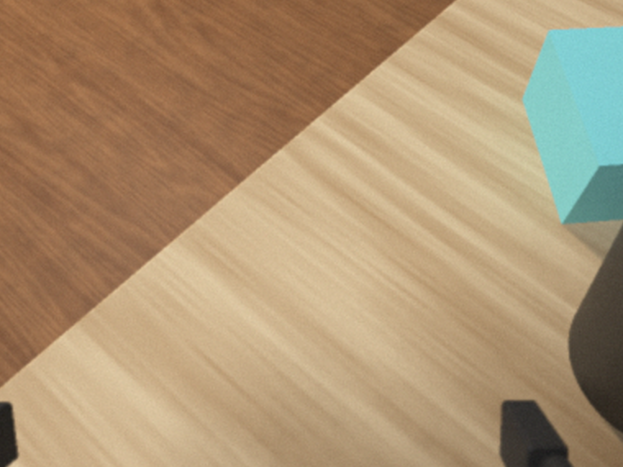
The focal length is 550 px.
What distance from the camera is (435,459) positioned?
0.550 feet

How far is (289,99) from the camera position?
135.9cm

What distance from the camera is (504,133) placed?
0.232 metres

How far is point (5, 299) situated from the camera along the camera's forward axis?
1127 millimetres

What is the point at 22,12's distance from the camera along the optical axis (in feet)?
5.113

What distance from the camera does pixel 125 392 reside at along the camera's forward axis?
186 millimetres

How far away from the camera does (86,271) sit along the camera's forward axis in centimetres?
114.8

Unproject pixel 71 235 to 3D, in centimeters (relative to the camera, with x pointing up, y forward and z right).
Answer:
(-0.5, 119.4, -48.8)

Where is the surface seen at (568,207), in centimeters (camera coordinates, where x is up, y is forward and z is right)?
(1.0, 20.1, 9.7)

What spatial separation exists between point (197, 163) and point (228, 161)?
6.9cm

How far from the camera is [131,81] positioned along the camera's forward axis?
1.413 meters

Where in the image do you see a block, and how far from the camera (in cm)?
(609, 112), 18.7 cm
